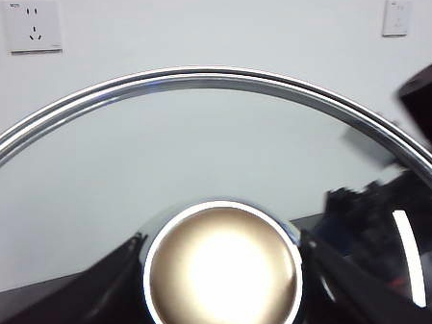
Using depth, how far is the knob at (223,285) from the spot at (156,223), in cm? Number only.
3.7

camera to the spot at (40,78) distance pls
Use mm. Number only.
801

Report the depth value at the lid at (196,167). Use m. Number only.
0.972

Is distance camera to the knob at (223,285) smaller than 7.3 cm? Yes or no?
No.

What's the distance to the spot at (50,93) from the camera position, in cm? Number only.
81.5

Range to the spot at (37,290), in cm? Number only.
86.3

